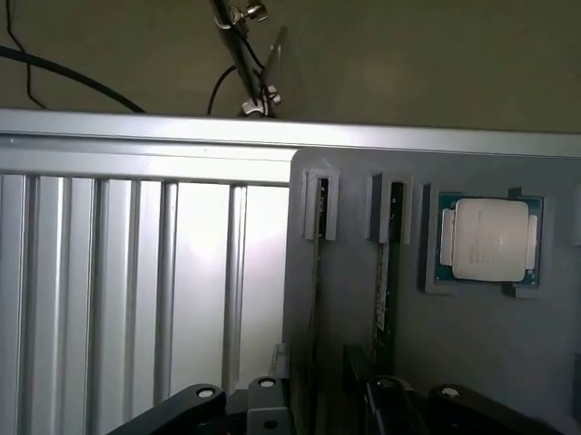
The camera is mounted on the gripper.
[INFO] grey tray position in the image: (471, 345)
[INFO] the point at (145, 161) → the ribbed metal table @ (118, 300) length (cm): 8.2
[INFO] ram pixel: (319, 291)
